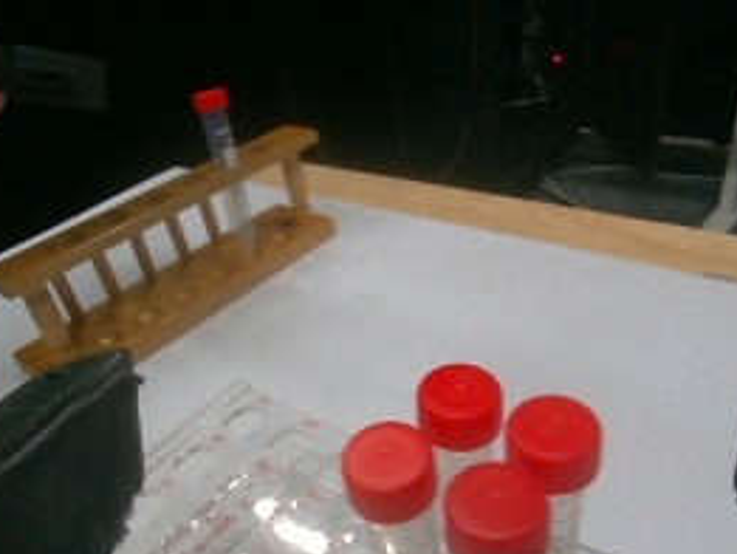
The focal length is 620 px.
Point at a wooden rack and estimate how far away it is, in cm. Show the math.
Location: (153, 309)
Edges: (142, 196), (201, 321)
Span in the image = sqrt((201 - 142)^2 + (321 - 196)^2) = 138 px
Real span: about 8.9 cm
Depth = focal length * real span / span in the image = 620 * 8.9 / 138 = 40.0 cm
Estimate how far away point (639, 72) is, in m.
1.574
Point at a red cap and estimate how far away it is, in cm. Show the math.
Location: (498, 507)
Edges: (447, 518), (549, 518)
Span in the image = 549 - 447 = 102 px
Real span: about 1.9 cm
Depth = focal length * real span / span in the image = 620 * 1.9 / 102 = 11.5 cm
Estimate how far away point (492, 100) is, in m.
1.565
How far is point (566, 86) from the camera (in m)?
1.991
